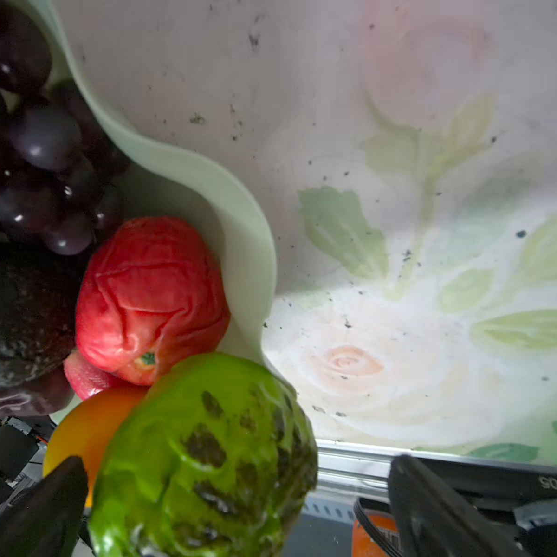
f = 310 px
In the image, which direction should the bumpy green fruit at (207, 476) be nudged to increase its distance from the green leaf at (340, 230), left or right?
Answer: left
If a strip of tape covers one side edge of the picture far enough to hide the green leaf but not the bumpy green fruit at (207, 476), which edge is it on: right or left?
Answer: right
If the camera may only move in a straight line, which of the bumpy green fruit at (207, 476) or the green leaf is the shorter trip to bump?
Answer: the bumpy green fruit
Suppose a sound pulse were emitted from the camera. Which would it hit later, the green leaf or the bumpy green fruit at (207, 476)?
Answer: the green leaf
